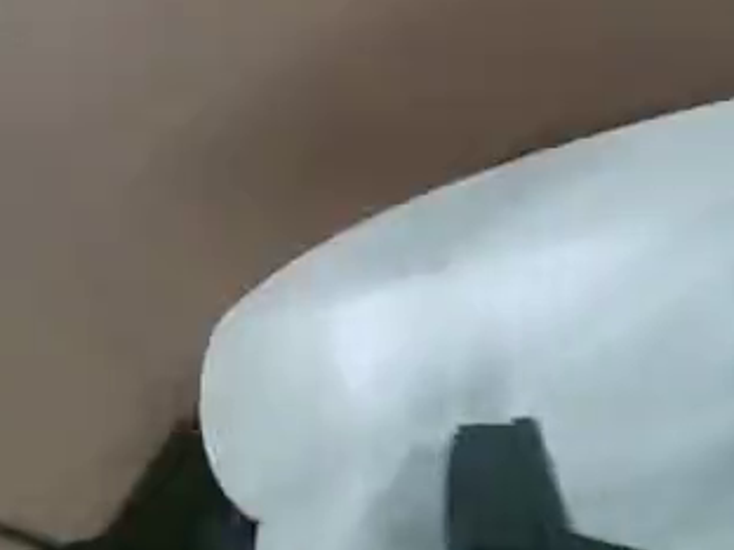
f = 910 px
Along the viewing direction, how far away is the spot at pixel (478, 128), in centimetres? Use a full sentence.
From the viewpoint of this photo, the spot at pixel (478, 128) is 16 centimetres away.

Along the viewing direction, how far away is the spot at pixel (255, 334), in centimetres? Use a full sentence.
From the viewpoint of this photo, the spot at pixel (255, 334) is 14 centimetres away.

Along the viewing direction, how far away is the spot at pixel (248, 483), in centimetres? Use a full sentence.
From the viewpoint of this photo, the spot at pixel (248, 483) is 14 centimetres away.

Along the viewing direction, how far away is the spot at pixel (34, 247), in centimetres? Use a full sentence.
From the viewpoint of this photo, the spot at pixel (34, 247) is 17 centimetres away.

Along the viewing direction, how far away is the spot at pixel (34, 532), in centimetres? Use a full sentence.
From the viewpoint of this photo, the spot at pixel (34, 532) is 18 centimetres away.

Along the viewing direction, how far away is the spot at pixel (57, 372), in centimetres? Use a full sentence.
From the viewpoint of this photo, the spot at pixel (57, 372) is 17 centimetres away.

